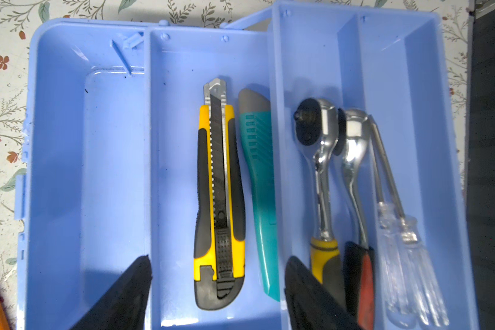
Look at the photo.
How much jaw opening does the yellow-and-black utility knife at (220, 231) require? 3.5 cm
